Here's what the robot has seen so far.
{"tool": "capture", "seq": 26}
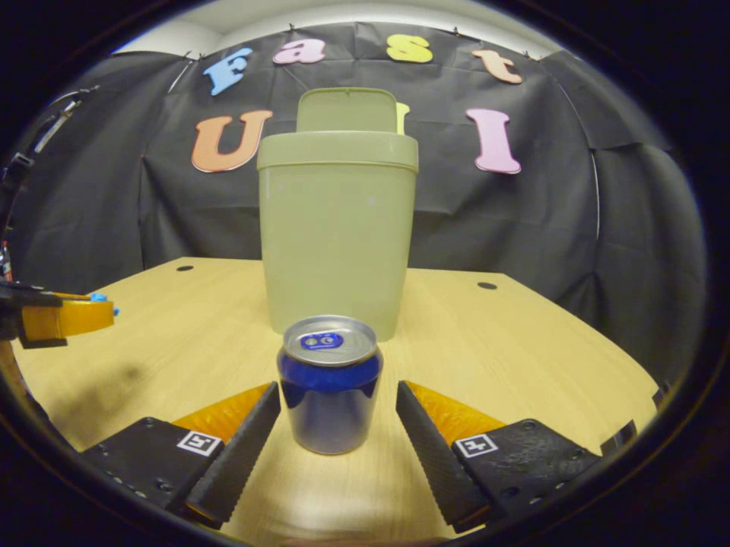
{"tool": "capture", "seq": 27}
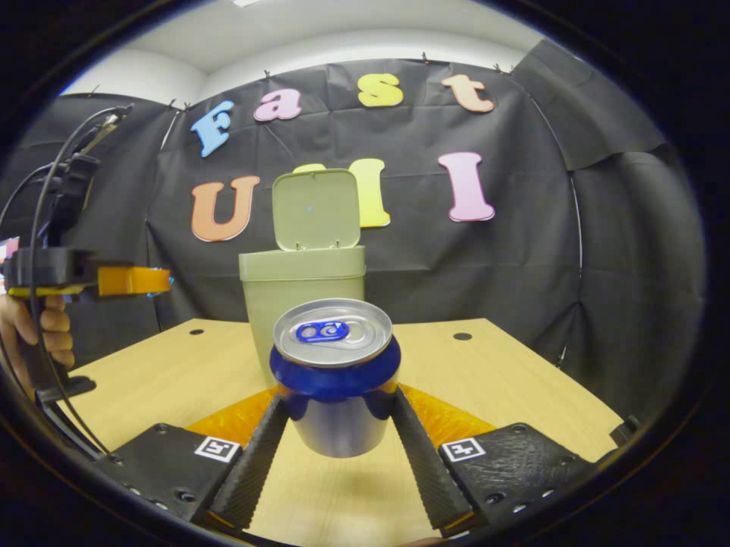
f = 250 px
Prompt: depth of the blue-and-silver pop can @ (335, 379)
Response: 3.5 inches

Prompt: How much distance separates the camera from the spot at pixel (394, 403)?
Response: 4.7 inches

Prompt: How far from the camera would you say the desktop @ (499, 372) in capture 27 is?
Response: 16.3 inches

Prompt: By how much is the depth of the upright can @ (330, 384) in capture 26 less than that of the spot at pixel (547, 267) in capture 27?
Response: 23.8 inches

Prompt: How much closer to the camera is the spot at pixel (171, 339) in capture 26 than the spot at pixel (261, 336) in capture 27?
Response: 3.9 inches

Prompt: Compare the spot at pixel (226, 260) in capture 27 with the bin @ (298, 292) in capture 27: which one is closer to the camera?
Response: the bin @ (298, 292) in capture 27

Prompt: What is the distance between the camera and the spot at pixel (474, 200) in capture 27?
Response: 29.1 inches

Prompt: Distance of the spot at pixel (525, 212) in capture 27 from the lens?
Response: 28.2 inches

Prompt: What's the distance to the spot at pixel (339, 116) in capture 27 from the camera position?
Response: 31.7 inches

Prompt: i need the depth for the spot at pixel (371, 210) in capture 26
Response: 10.5 inches

